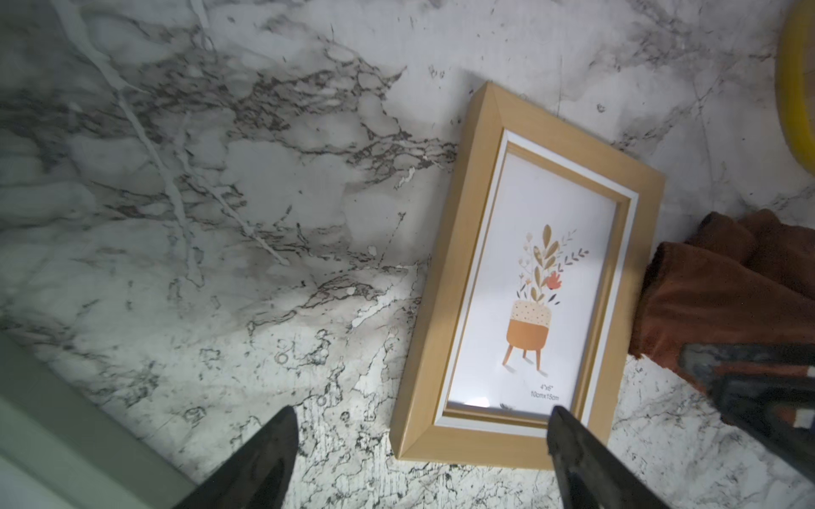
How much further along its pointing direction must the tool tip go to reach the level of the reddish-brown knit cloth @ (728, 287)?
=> approximately 9.4 cm
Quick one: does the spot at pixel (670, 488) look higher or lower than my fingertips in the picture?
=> lower
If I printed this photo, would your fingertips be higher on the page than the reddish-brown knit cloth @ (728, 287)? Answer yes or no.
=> no
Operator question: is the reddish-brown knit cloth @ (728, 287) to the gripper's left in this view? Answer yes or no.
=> no
